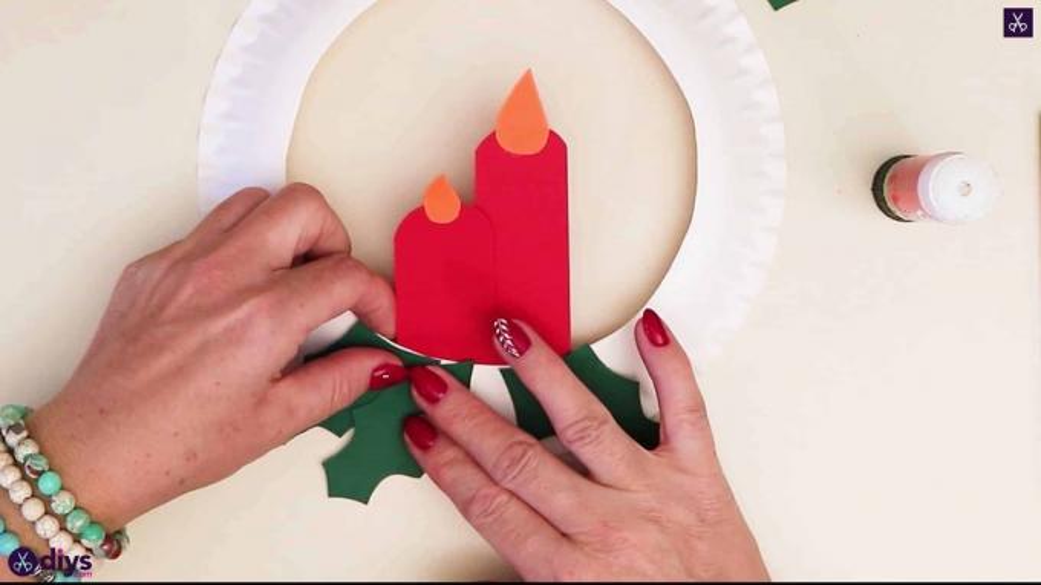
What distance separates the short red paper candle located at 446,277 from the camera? 48.7 cm.
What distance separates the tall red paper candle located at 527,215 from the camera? 48.9 cm.
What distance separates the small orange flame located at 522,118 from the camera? 48.1 cm.
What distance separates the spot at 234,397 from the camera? 44.5 cm.
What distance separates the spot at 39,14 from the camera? 49.1 cm.
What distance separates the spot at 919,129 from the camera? 51.9 cm.
